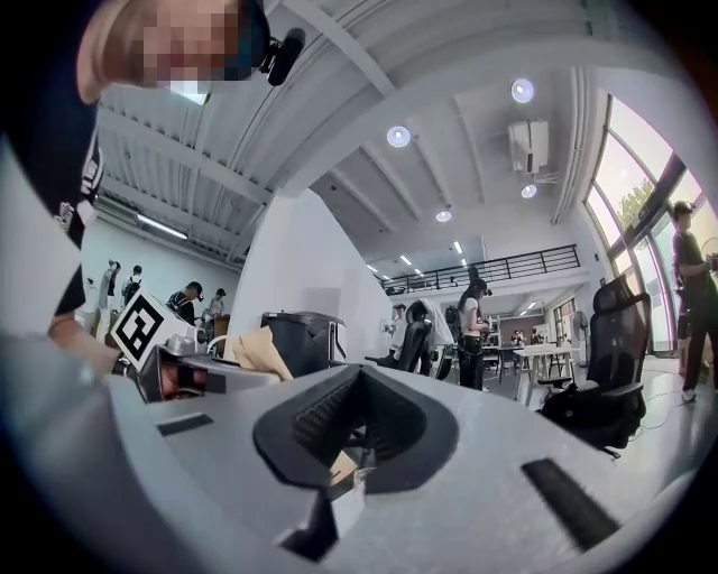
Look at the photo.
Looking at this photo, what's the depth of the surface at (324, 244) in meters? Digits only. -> 3.21
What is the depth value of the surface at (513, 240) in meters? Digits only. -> 4.27
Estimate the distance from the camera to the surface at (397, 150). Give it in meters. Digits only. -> 4.18
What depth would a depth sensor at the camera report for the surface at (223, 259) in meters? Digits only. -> 3.47
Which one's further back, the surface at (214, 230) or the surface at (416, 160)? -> surface at (416, 160)
